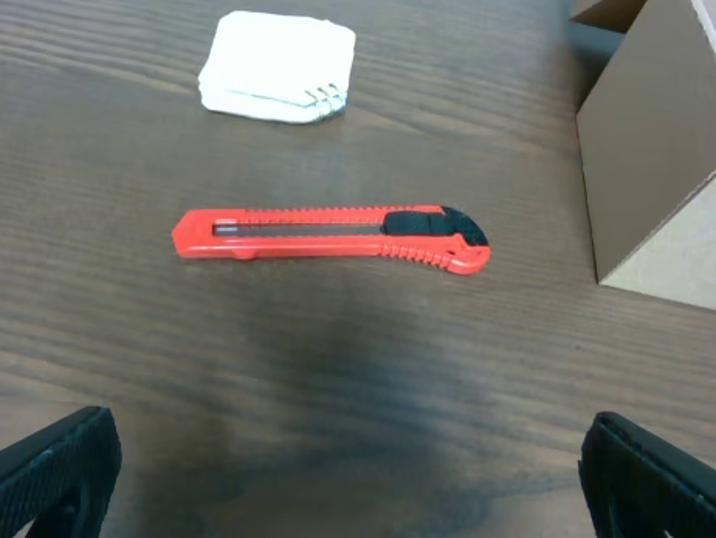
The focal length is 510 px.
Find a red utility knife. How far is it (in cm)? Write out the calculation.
Pixel: (428, 234)
Edge pixels: (179, 224), (487, 241)
Size in the image = √((487 - 179)² + (241 - 224)²) = 308 px
Physical size ≈ 14.4 cm
Distance from the camera = focal length · physical size / size in the image = 510 · 14.4 / 308 = 23.8 cm
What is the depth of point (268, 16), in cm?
31.0
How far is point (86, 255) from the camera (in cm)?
22.1
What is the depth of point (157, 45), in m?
0.31
